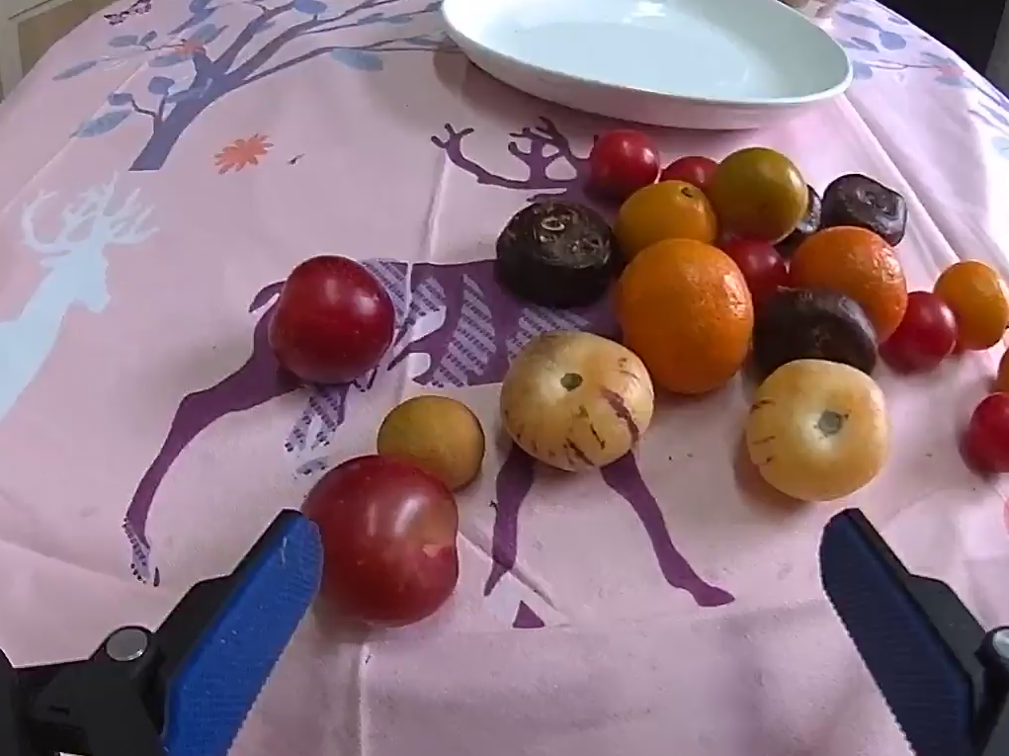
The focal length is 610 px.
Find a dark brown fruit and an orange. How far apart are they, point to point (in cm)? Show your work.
Dark brown fruit: pixel (558, 256), depth ≈ 20.5 cm
Orange: pixel (685, 305), depth ≈ 16.9 cm
Offset in the image plane ≈ 4.1 cm
Depth offset = 20.5 - 16.9 = 3.6 cm
Distance = √(offset in the image plane² + depth offset²) = √(4.1² + 3.6²) = 5.5 cm
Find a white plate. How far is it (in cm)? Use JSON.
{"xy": [608, 38], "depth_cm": 36.7}
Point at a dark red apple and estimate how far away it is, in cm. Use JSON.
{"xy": [333, 323], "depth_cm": 16.6}
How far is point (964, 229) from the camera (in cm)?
27.3
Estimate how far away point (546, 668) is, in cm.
13.5
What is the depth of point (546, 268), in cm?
20.5
